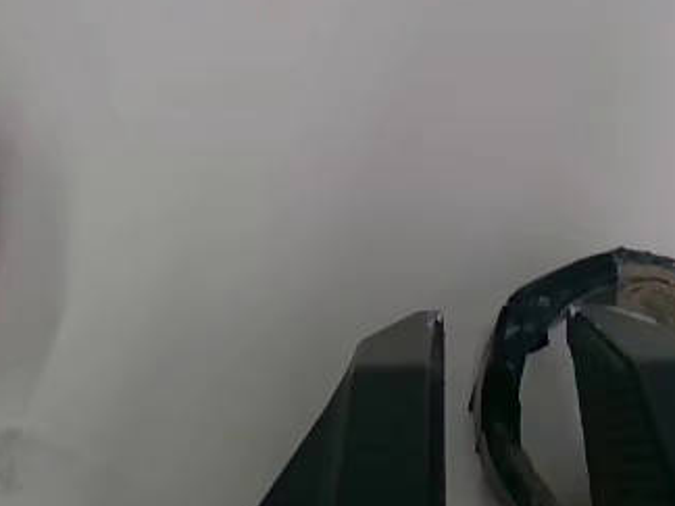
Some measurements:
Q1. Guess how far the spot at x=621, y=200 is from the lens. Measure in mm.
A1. 133 mm

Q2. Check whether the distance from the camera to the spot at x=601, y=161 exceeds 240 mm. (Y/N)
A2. N

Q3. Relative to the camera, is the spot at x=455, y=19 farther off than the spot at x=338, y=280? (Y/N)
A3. Y

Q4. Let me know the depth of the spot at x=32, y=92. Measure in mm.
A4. 148 mm

